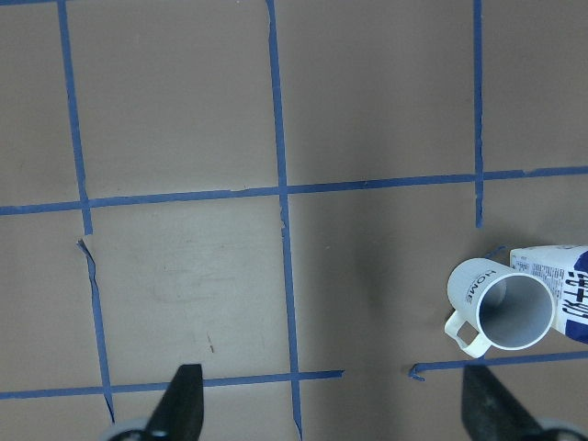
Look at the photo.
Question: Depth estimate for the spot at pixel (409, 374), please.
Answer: 0.548 m.

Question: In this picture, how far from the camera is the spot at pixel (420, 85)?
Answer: 0.507 m.

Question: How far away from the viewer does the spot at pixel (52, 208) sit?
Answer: 0.514 m.

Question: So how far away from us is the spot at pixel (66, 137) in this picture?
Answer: 0.505 m.

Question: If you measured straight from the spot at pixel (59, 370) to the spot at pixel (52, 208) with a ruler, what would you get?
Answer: 0.207 m.

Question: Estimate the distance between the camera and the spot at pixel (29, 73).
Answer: 0.495 m.

